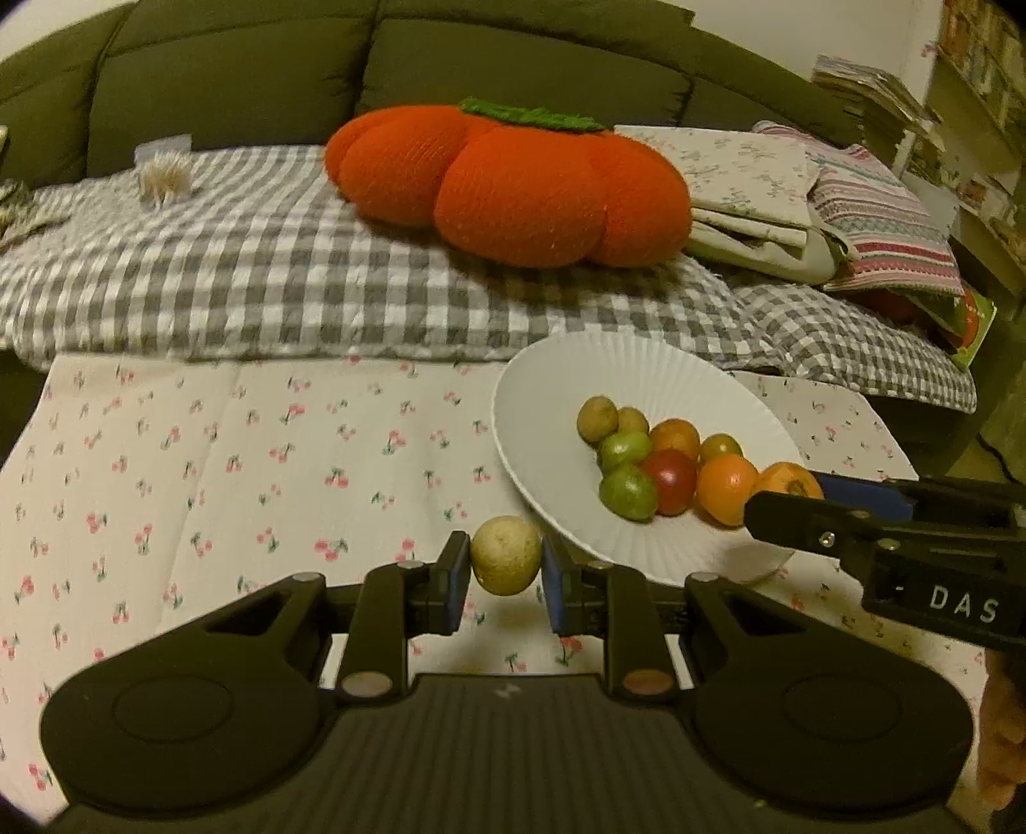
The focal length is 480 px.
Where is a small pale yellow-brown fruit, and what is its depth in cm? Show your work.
Position in the image: (506, 555)
Edge pixels: (506, 515), (506, 596)
Size in the image = 596 - 515 = 81 px
Real size ≈ 2.6 cm
Depth = focal length * real size / size in the image = 480 * 2.6 / 81 = 15.4 cm
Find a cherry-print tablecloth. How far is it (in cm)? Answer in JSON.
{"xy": [193, 487], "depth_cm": 23.8}
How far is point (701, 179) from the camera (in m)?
0.55
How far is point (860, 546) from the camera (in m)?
0.11
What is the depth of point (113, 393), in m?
0.27
